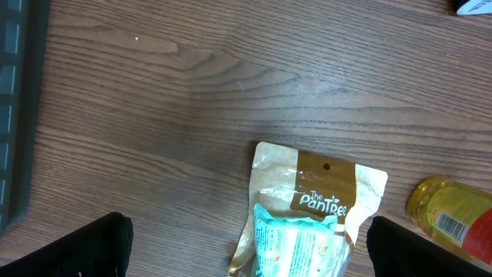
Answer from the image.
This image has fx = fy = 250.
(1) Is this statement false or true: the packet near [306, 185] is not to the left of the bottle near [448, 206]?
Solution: false
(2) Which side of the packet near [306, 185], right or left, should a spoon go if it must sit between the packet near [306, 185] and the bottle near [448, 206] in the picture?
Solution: right
